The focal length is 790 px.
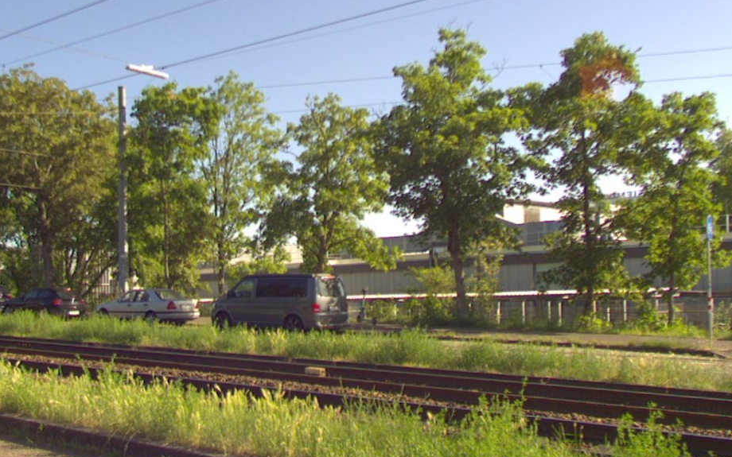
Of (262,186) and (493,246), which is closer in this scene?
(493,246)

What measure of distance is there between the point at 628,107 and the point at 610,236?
4.33m

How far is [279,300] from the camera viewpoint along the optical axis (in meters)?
24.6

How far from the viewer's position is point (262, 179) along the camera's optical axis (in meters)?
42.3

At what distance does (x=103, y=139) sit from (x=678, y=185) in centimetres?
2997

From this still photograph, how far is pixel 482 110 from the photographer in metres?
26.7

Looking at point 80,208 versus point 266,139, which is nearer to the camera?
point 266,139

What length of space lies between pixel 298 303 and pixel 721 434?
16.7 m

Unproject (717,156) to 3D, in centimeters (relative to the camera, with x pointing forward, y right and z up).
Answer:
(2726, 1077, 211)

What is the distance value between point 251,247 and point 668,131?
1763 centimetres

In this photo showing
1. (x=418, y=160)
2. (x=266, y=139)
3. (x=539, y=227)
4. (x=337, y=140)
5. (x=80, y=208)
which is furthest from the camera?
(x=539, y=227)

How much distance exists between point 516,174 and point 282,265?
16.9 meters

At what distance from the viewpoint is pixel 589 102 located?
89.9 ft

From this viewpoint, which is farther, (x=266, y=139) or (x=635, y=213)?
(x=266, y=139)

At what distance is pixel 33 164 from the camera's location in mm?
39935

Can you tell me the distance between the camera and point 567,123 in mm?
28181

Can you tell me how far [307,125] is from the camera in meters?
36.0

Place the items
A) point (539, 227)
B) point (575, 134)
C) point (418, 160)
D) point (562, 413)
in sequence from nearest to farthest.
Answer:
point (562, 413)
point (418, 160)
point (575, 134)
point (539, 227)

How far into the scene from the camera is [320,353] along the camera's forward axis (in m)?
15.3

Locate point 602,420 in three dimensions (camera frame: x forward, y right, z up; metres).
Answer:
(8.93, 2.48, -2.01)

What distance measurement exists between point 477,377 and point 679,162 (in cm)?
1786

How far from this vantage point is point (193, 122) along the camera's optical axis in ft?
125

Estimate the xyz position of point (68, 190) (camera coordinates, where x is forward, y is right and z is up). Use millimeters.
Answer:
(40970, -15931, 2052)
